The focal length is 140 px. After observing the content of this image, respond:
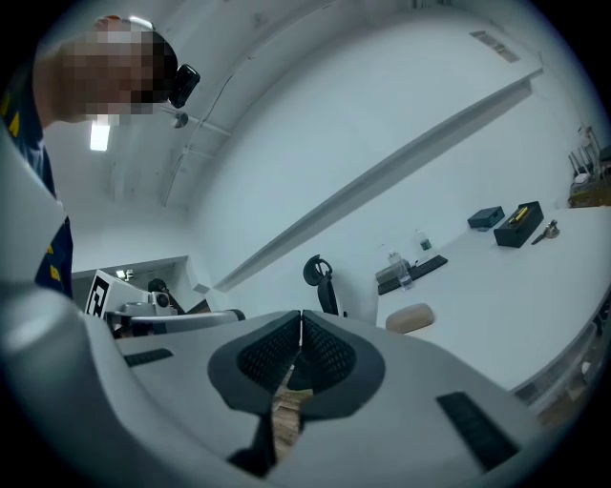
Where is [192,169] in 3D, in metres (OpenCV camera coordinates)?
(-1.684, -1.072, 1.674)

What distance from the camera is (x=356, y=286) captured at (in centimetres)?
110.3

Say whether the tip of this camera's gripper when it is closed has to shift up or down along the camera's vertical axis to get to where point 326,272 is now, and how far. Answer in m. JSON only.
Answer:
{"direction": "down", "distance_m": 0.146}

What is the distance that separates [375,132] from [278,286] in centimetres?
160.7

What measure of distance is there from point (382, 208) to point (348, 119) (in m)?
0.72

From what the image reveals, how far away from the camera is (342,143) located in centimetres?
90.8

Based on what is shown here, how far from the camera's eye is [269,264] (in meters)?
1.51

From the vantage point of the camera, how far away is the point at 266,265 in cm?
153.2

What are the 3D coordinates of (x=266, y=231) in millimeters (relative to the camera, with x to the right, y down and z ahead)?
(-359, -93, 1291)

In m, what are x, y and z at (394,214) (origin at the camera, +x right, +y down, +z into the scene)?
(0.639, -0.190, 0.932)

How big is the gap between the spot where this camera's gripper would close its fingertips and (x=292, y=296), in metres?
1.40

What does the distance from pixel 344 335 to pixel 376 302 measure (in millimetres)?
1188

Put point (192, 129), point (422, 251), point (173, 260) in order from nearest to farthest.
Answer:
1. point (422, 251)
2. point (192, 129)
3. point (173, 260)

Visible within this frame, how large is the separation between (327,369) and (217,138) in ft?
7.66

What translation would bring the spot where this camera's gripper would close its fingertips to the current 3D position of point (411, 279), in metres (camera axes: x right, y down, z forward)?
(0.595, 0.161, 0.573)

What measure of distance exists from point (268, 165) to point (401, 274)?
133.7 cm

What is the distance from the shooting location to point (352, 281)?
43.90 inches

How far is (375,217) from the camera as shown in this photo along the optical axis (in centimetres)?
99.7

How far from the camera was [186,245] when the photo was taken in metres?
1.97

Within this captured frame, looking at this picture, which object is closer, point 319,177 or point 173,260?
point 319,177

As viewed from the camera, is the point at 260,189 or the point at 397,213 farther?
the point at 260,189

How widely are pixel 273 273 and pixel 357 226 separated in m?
0.97

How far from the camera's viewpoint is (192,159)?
5.062ft

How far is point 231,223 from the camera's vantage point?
153.6 cm

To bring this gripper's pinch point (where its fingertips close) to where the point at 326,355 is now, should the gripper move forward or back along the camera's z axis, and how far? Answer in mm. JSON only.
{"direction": "back", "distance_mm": 32}

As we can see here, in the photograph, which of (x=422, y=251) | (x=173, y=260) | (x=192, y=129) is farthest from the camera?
(x=173, y=260)
